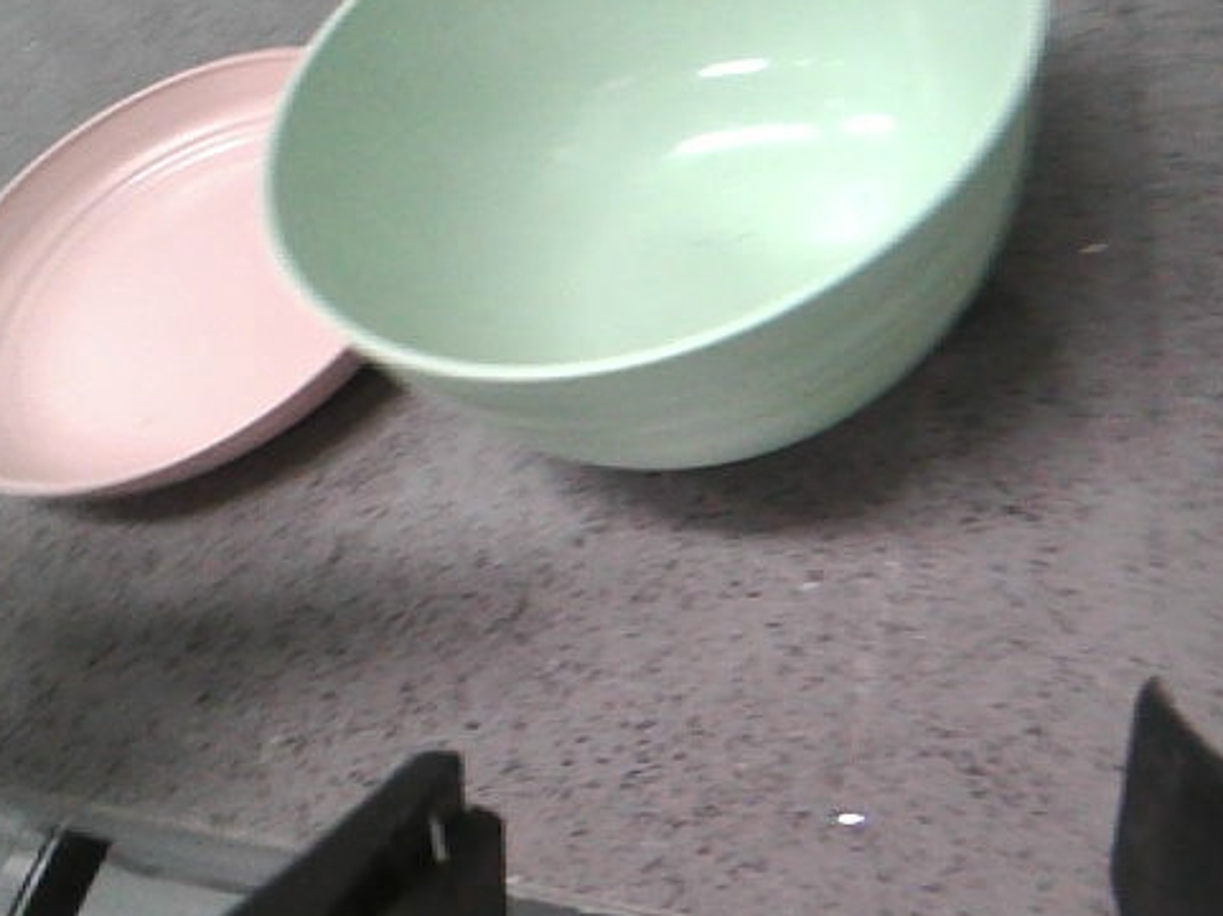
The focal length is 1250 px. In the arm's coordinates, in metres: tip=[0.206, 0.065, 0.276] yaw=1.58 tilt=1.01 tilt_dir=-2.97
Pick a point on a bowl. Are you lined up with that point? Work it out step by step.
Bowl: at (649, 187)
Going straight down, the gripper lands: below the picture
Gap right in the picture ≈ -0.079 m
Gap up in the picture ≈ 0.266 m
Picture right, in the arm's axes = (cos(yaw), sin(yaw)) = (cos(1.58), sin(1.58)) = (-0.009, 1.000)
Picture up, in the arm's axes = (-sin(yaw), cos(yaw)) = (-1.000, -0.009)
Move = gap right · picture right + gap up · picture up = -0.079 · (-0.009, 1.000) + 0.266 · (-1.000, -0.009) = (-0.265, -0.081) m
Target = tip + move = (0.206, 0.065) + (-0.265, -0.081) = (-0.059, -0.016) m
Distance to move = √((-0.265)² + (-0.081)²) = 0.277 m
Lined up (within 0.02 m)? 0.277 ≥ 0.02, so no
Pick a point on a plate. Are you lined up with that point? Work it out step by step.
Plate: at (148, 347)
Going straight down, the gripper lands: below the picture
Gap right in the picture ≈ -0.266 m
Gap up in the picture ≈ 0.255 m
Picture right, in the arm's axes = (cos(yaw), sin(yaw)) = (cos(1.58), sin(1.58)) = (-0.009, 1.000)
Picture up, in the arm's axes = (-sin(yaw), cos(yaw)) = (-1.000, -0.009)
Move = gap right · picture right + gap up · picture up = -0.266 · (-0.009, 1.000) + 0.255 · (-1.000, -0.009) = (-0.253, -0.268) m
Target = tip + move = (0.206, 0.065) + (-0.253, -0.268) = (-0.047, -0.203) m
Distance to move = √((-0.253)² + (-0.268)²) = 0.369 m
Lined up (within 0.02 m)? 0.369 ≥ 0.02, so no
